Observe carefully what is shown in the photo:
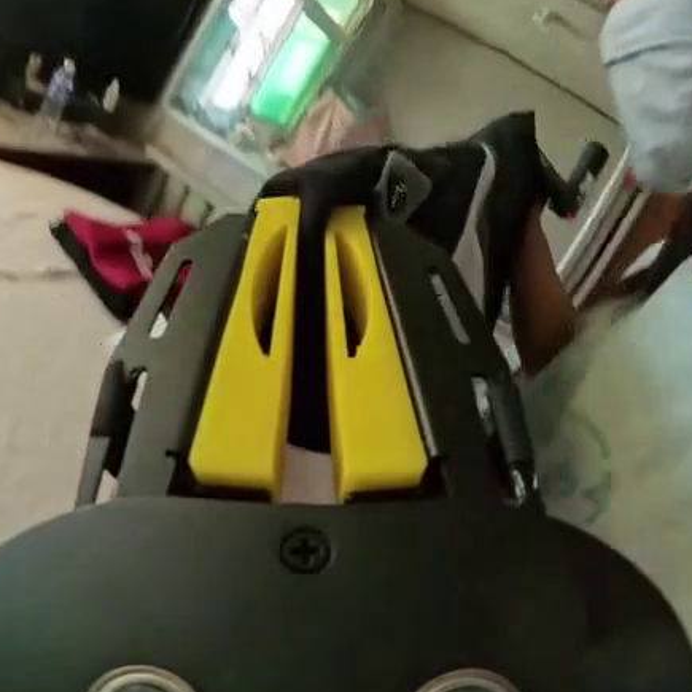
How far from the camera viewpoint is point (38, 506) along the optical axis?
16.99 inches

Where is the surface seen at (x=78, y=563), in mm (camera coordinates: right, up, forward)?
(-33, -31, 51)

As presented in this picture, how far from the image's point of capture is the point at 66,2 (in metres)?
0.996

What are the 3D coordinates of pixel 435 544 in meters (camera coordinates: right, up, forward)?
(0.012, -0.027, 0.058)

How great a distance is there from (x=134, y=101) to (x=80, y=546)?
188.0 cm

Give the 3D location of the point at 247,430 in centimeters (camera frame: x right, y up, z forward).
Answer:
(-1.6, -1.4, 7.3)

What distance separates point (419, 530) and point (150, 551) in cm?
3.4

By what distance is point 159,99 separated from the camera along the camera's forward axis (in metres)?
1.500

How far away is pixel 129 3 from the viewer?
1134mm

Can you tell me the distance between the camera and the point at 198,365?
7.9cm

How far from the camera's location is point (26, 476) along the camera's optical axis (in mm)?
449

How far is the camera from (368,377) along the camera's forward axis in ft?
0.268

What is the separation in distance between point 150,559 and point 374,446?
0.122 ft

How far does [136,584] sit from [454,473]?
0.047 metres

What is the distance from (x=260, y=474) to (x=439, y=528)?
27 mm

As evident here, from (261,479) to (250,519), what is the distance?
0.011 meters

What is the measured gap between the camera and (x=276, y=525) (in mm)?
58

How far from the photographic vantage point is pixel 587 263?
124.5 cm
